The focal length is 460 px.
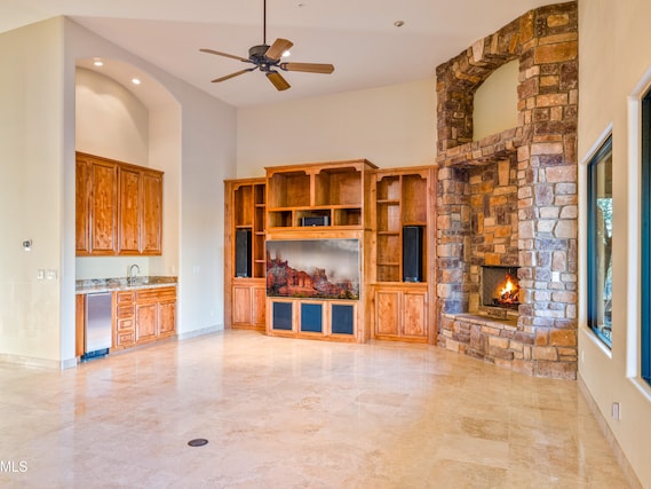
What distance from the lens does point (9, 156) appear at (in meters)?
5.81

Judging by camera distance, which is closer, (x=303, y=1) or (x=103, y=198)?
(x=303, y=1)

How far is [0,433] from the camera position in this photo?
350 cm

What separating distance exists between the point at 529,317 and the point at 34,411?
522 cm

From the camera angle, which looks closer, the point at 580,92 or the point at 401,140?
the point at 580,92

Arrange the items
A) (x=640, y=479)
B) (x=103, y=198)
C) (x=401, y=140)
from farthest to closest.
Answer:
(x=401, y=140), (x=103, y=198), (x=640, y=479)

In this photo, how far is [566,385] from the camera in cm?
504

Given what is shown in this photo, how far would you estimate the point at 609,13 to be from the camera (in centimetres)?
370

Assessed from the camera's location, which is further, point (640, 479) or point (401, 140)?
point (401, 140)

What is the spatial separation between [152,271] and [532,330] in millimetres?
5781

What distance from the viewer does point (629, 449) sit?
118 inches

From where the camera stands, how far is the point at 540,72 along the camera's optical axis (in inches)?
215

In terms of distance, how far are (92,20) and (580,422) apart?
22.2 ft

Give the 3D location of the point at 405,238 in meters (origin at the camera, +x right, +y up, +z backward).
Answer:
(1.27, 0.09, -7.39)

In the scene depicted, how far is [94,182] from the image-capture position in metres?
6.26

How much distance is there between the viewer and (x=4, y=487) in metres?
2.71

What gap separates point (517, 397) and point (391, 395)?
4.02ft

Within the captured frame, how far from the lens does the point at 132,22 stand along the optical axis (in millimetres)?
5654

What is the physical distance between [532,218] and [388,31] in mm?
2962

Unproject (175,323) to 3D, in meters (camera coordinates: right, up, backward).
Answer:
(-2.44, -1.28, -7.44)

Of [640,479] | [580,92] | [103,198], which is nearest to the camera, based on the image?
[640,479]

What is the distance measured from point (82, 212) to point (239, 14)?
3252 millimetres

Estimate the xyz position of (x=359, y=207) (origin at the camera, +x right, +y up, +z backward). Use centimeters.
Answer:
(54, 58, -738)
